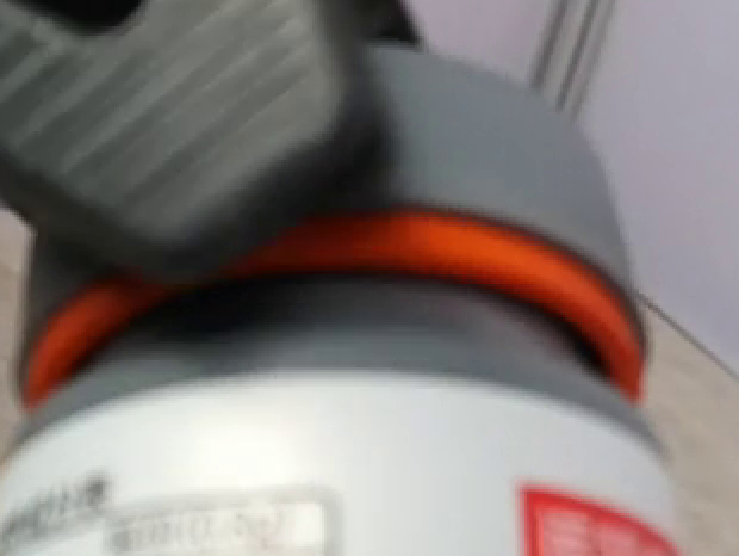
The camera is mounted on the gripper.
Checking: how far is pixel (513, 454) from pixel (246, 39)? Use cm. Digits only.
2.8

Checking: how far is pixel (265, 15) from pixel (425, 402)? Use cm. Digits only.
2.4

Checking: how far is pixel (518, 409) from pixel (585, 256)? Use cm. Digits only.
1.7

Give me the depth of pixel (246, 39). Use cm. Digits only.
6.8

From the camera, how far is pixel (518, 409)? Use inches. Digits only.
2.8

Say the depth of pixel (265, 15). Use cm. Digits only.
6.8

